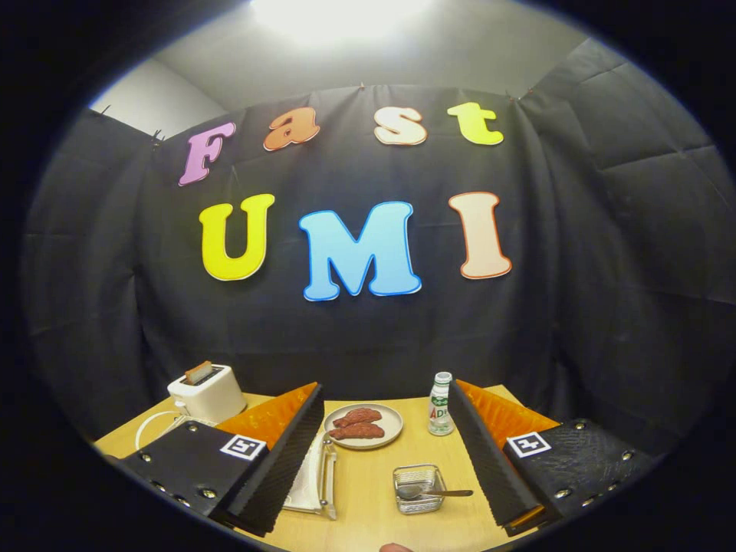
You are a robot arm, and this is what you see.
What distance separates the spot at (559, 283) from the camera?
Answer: The depth is 677 mm.
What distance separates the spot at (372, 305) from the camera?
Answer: The depth is 731 mm.
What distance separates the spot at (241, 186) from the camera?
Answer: The depth is 774 mm.
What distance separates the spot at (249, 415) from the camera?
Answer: The depth is 93 mm.
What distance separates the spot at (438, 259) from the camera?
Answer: The depth is 713 mm.
